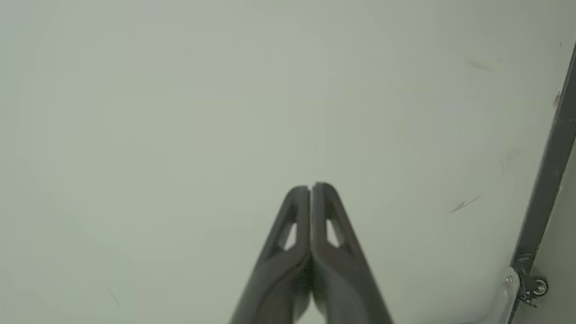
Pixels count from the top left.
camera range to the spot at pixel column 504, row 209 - 72 centimetres
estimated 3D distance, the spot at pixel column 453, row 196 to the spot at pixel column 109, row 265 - 62 centimetres
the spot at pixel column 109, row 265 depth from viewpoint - 74 centimetres
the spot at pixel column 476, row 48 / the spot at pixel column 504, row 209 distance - 32 centimetres
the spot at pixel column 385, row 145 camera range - 63 centimetres
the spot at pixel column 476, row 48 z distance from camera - 56 centimetres
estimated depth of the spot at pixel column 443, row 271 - 80 centimetres
